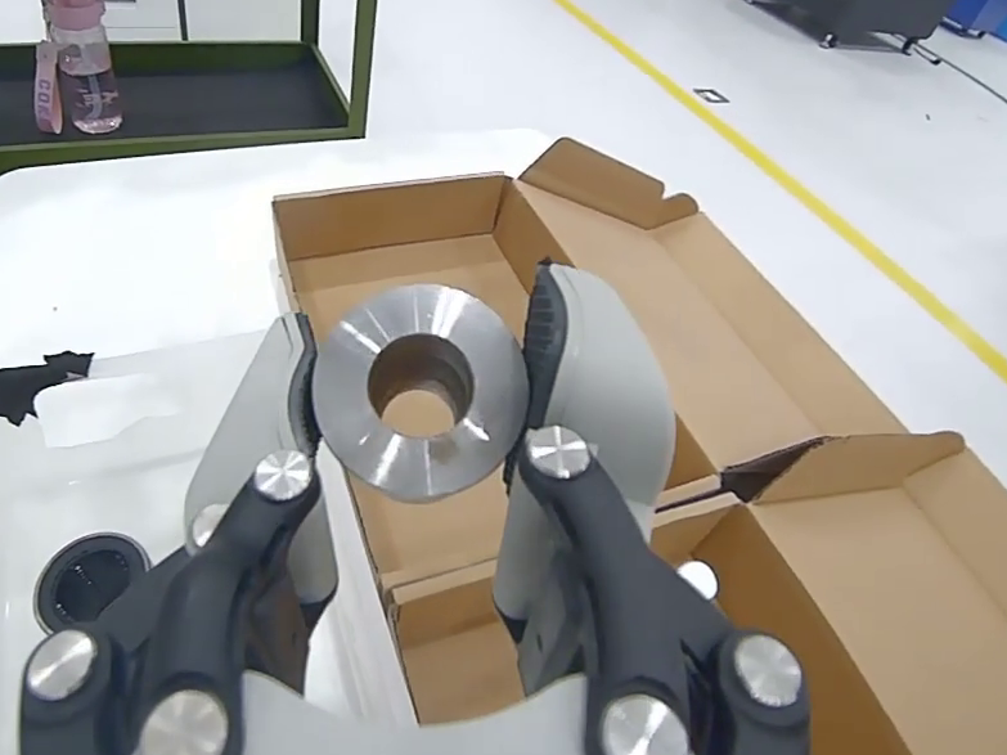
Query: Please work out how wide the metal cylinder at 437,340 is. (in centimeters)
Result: The physical width of the metal cylinder at 437,340 comes out to 3.8 centimeters.
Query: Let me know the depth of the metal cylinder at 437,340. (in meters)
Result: The z-distance from the camera to the metal cylinder at 437,340 is 0.114 meters.
